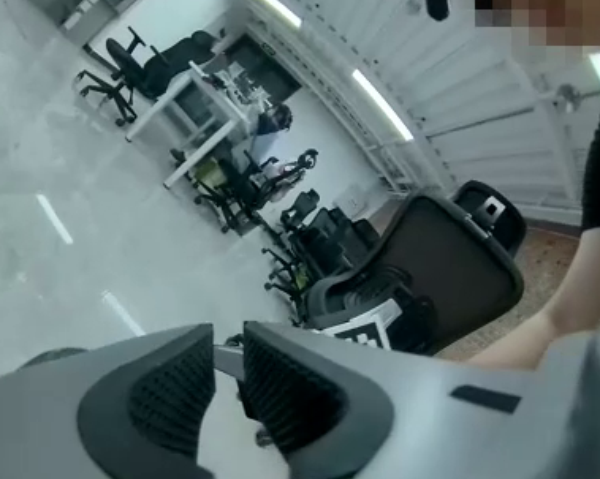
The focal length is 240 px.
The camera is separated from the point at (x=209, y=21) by 2.81 m.
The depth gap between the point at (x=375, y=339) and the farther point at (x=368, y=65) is 2.62 m.
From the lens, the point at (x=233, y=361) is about 0.21 m away.
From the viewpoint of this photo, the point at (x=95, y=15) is 1.32 m away.
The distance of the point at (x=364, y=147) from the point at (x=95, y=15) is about 4.52 m.
